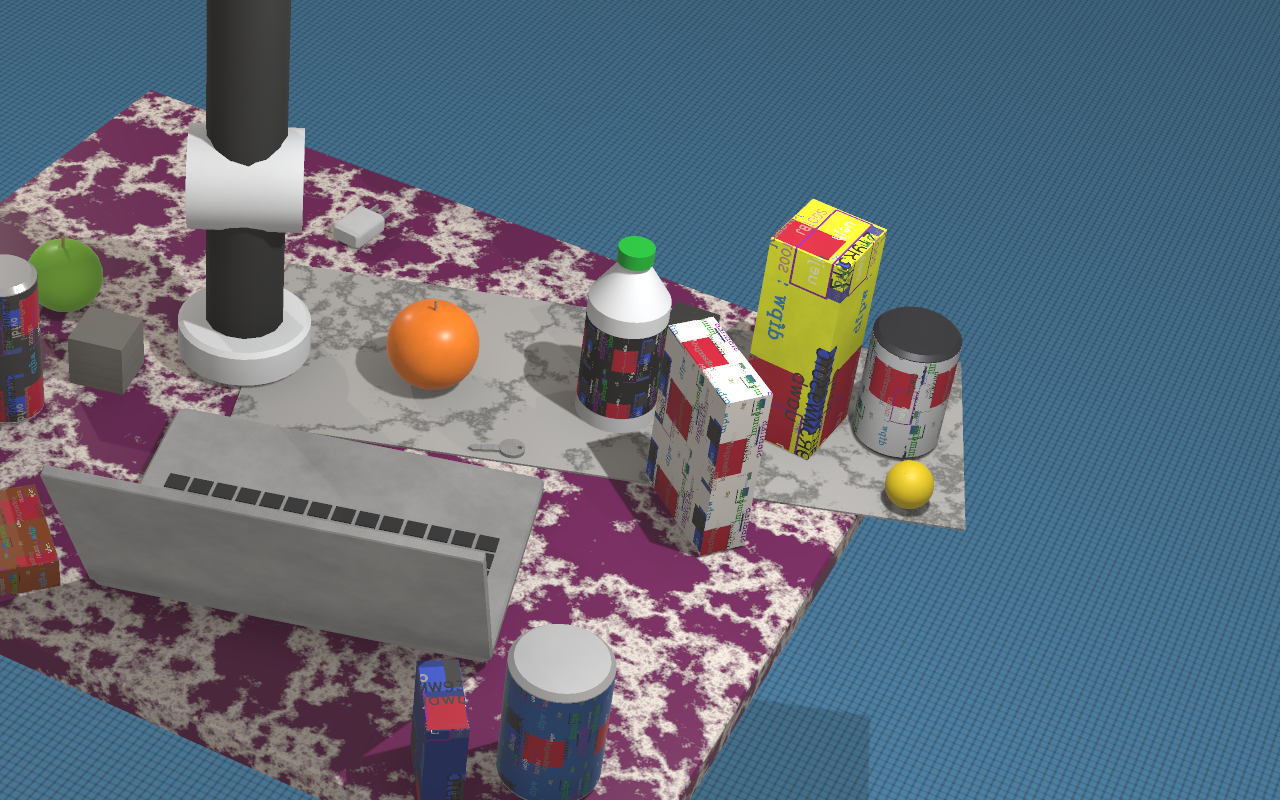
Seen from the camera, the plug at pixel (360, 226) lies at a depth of 2.1 metres.
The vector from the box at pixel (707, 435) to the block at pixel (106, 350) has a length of 0.5 metres.
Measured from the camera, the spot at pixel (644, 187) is 3.7 metres away.
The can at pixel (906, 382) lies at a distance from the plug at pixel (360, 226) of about 0.5 metres.
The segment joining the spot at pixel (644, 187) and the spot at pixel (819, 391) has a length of 1.9 metres.
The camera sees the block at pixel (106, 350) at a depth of 1.9 metres.
